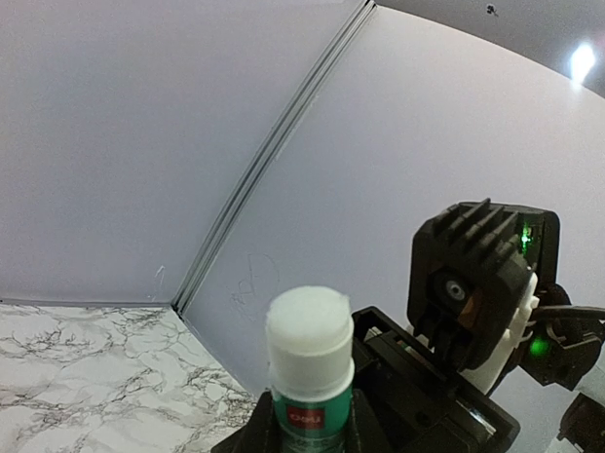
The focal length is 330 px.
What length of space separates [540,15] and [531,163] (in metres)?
1.50

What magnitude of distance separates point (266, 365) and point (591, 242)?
0.72 metres

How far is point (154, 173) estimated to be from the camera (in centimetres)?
58.2

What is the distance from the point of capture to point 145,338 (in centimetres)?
58.7

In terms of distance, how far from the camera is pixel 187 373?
0.57m

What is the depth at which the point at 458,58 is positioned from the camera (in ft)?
2.01

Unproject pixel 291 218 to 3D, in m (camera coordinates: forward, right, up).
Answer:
(0.728, -0.024, 0.017)

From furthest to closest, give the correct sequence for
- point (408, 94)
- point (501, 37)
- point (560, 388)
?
point (501, 37)
point (408, 94)
point (560, 388)

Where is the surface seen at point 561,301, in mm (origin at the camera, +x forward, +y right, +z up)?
(166, 170, -48)

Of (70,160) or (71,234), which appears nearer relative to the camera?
(70,160)

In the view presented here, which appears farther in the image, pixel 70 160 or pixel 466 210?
pixel 70 160

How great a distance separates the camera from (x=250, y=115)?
2.280 feet

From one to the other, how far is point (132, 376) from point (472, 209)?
0.57 meters

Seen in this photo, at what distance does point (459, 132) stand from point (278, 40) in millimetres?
422

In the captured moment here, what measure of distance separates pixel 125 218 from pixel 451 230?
24.67 inches

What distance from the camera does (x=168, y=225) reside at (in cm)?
67.1

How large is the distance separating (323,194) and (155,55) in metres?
0.43

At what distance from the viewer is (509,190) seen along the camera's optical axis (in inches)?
20.87

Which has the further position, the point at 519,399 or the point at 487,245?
the point at 519,399

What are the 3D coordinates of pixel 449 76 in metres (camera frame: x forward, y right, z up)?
(0.615, 0.316, 0.327)

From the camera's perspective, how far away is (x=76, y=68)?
36.8 cm

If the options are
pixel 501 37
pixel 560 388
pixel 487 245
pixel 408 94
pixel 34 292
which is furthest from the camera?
pixel 501 37

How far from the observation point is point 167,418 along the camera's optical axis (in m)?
0.43
